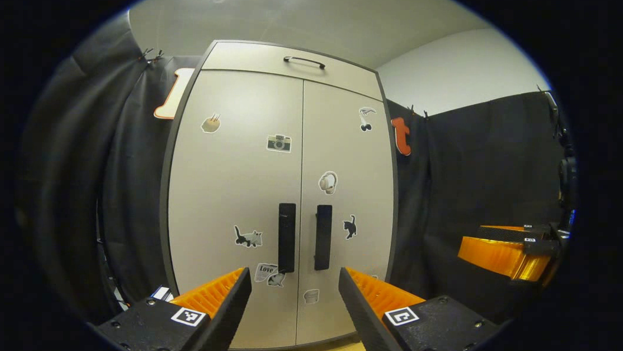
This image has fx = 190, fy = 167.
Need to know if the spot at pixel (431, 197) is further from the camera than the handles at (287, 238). Yes.
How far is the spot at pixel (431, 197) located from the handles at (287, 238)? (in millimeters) 1184 millimeters.
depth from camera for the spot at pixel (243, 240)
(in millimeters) 313 millimeters.
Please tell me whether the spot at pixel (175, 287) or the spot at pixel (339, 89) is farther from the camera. The spot at pixel (339, 89).
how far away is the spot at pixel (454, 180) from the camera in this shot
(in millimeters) 979 millimeters.
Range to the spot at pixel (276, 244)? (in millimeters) 338 millimeters.
